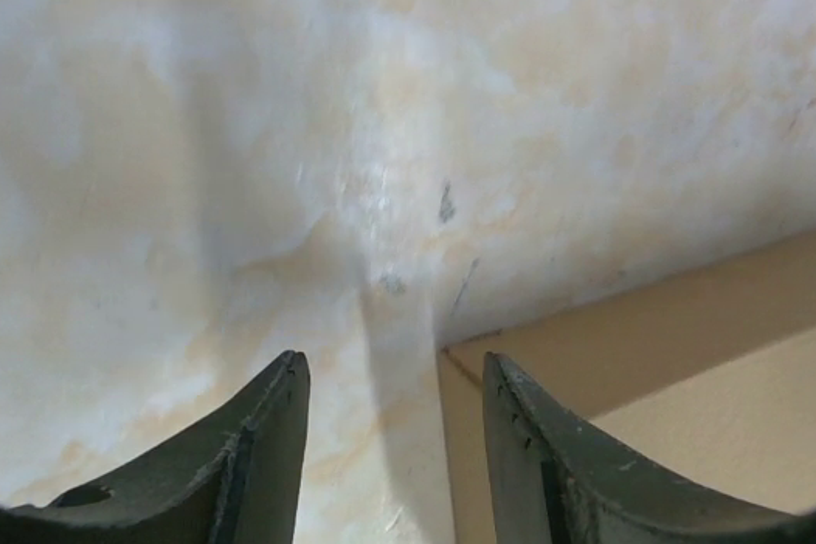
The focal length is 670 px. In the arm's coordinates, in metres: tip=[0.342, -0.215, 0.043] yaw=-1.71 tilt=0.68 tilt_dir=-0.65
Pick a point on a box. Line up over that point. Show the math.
Box: at (796, 369)
Where the gripper would land: (351, 327)
Error right in the image ≈ 0.109 m
Error up in the image ≈ -0.011 m
Image right, in the arm's axes = (cos(yaw), sin(yaw)) = (cos(-1.71), sin(-1.71)) = (-0.139, -0.990)
Image up, in the arm's axes = (-sin(yaw), cos(yaw)) = (0.990, -0.139)
Move = error right × image right + error up × image up = 0.109 × (-0.139, -0.990) + (-0.011) × (0.990, -0.139) = (-0.026, -0.106) m
New position = tip + move = (0.342, -0.215) + (-0.026, -0.106) = (0.316, -0.321) m
Distance to move = √((-0.026)² + (-0.106)²) = 0.109 m
Lined up already (within 0.02 m)? 0.109 ≥ 0.02, so no
